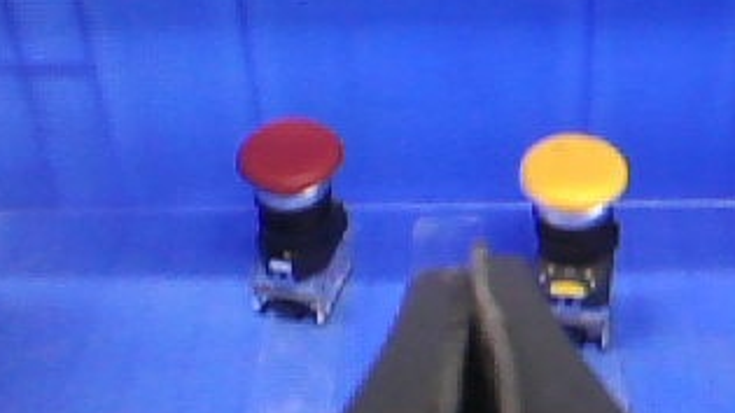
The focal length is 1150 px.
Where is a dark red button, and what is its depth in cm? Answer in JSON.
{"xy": [288, 155], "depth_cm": 42.4}
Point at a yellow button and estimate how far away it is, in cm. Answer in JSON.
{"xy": [575, 173], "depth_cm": 40.9}
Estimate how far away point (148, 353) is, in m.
0.45
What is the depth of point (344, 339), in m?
0.46
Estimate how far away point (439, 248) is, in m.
0.49
